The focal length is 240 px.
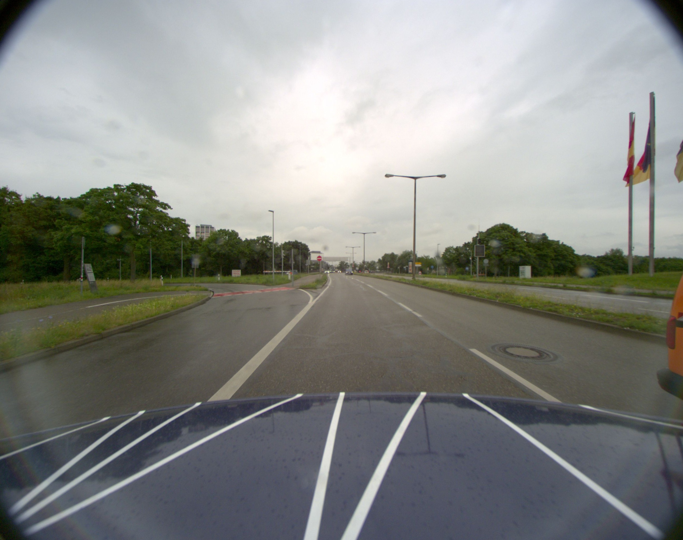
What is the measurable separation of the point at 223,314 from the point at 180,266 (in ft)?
212

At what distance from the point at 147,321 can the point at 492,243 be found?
57.1 meters

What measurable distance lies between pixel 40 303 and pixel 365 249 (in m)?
50.7

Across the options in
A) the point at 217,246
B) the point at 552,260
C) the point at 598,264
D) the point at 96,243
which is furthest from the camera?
the point at 552,260

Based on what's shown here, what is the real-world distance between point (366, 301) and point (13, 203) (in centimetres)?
4626

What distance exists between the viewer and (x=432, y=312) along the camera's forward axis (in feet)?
27.6

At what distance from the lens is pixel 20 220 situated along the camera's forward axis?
24.2 meters

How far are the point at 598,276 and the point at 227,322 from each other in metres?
8.73

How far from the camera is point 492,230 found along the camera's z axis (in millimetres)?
51921

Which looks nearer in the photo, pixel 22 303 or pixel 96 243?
pixel 22 303

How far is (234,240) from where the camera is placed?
6095 cm

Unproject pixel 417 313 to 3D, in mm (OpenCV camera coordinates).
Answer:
(2578, 1400, 8311)

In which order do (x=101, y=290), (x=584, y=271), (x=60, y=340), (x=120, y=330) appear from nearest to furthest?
(x=584, y=271) → (x=60, y=340) → (x=120, y=330) → (x=101, y=290)

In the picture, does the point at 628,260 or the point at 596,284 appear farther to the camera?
the point at 596,284

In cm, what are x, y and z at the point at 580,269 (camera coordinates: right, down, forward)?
(308, -4, 312)

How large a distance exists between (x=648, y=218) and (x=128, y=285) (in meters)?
50.2

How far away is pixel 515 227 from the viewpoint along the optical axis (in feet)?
175

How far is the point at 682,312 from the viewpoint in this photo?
2050 mm

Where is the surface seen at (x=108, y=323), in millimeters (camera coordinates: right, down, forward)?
(-6690, 1455, 6842)

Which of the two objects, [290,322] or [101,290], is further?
[101,290]

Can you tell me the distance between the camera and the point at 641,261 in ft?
7.98

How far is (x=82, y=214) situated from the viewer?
73.9 ft

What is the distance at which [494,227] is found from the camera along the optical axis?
52384 mm
